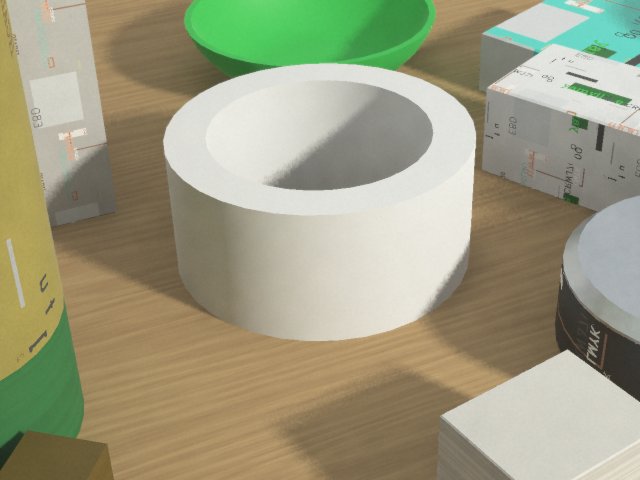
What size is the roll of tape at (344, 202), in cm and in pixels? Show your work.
Real size ≈ 9.8 cm
Edge pixels: (171, 202), (471, 202)
Size in pixels = 471 - 171 = 300 px
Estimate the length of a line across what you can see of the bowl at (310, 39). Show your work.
Real size ≈ 10.1 cm
Edge pixels: (191, 39), (425, 39)
Size in pixels = 425 - 191 = 234 px
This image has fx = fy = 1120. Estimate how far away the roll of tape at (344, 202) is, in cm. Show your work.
Depth = focal length × real size / size in pixels = 1120 × 9.8 / 300 = 36.6 cm
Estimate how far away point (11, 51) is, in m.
0.267
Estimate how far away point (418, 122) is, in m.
0.392
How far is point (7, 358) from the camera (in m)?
0.287
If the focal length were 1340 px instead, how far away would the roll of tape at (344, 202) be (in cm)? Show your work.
Depth = focal length × real size / size in pixels = 1340 × 9.8 / 300 = 43.8 cm
